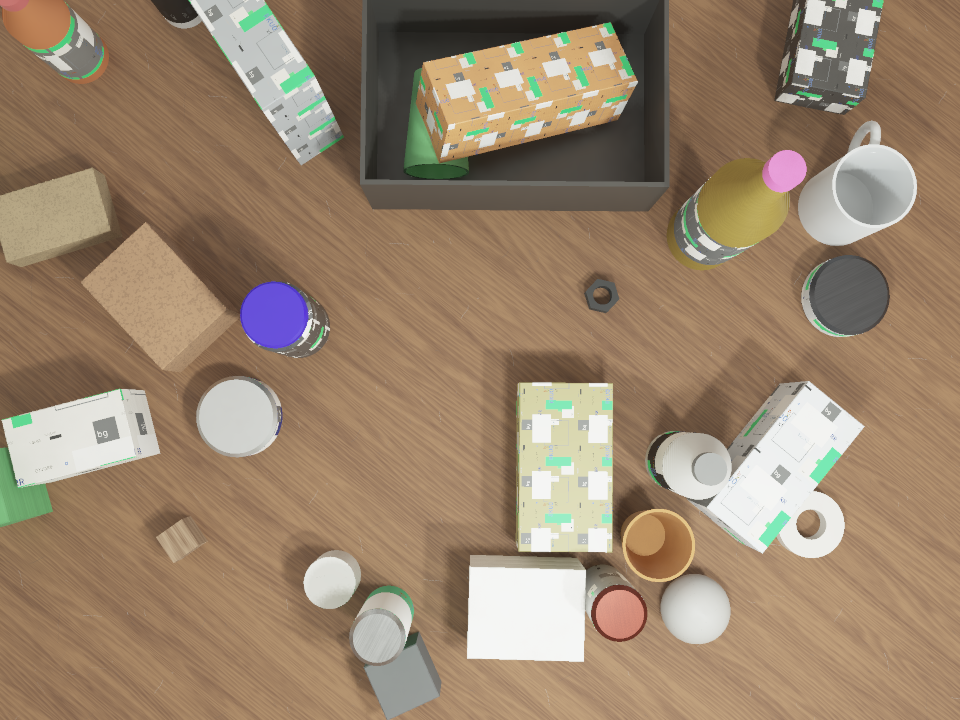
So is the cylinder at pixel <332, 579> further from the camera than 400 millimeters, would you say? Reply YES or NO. YES.
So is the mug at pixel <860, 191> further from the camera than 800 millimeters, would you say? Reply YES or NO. YES.
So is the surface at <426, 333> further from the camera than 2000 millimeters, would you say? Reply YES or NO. NO.
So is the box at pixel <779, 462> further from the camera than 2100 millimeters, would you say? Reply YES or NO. NO.
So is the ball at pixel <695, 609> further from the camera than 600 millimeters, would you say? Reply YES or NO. YES.
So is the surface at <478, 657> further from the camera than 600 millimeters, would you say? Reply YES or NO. YES.
